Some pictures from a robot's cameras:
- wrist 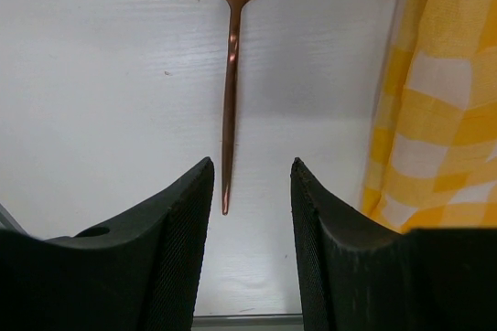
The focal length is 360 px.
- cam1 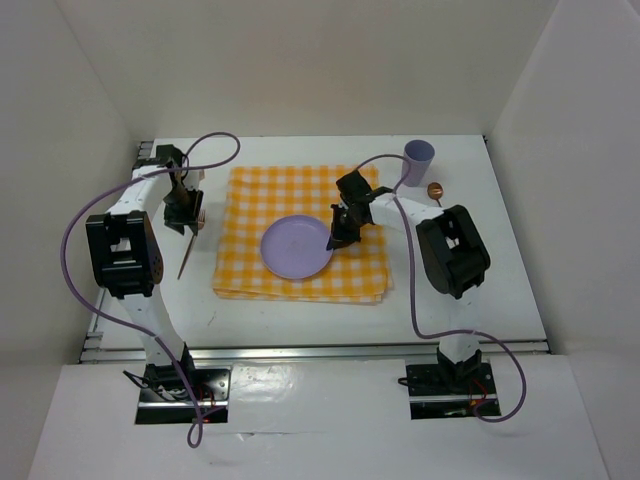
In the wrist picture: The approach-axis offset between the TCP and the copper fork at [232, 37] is 6 cm.
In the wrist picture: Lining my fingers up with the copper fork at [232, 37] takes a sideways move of 1 cm left.
